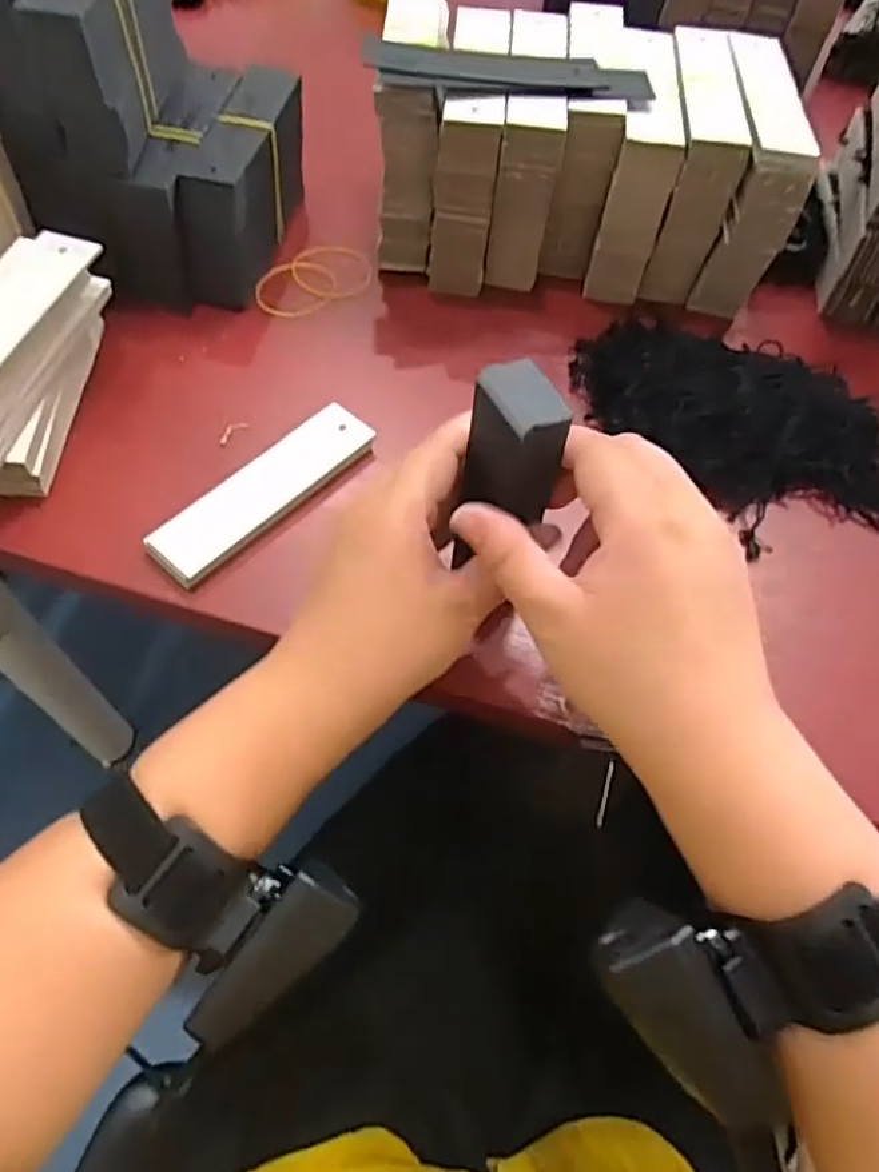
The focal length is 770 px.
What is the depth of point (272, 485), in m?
0.384
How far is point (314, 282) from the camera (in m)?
0.489
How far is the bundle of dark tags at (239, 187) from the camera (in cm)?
47.3
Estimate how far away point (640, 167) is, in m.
0.474
